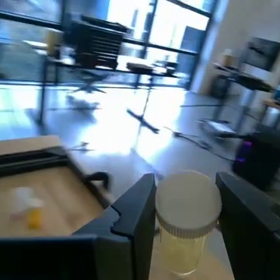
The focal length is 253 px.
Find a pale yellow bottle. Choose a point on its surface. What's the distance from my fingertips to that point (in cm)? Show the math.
Where the fingertips would meet: at (188, 182), depth: about 10.9 cm
Pale yellow bottle: at (184, 222), depth: about 9.0 cm
Ahead = object depth - fingertip depth = 9.0 - 10.9 = -1.9 cm
Right of the fingertips: about -0.3 cm
Down from the fingertips: about 1.1 cm
Total distance = sqrt(ahead^2 + right^2 + down^2) = sqrt((-1.9)^2 + (-0.3)^2 + 1.1^2) = 2.2 cm
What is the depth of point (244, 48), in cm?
333.3
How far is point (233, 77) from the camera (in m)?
3.409
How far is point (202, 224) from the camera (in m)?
0.089
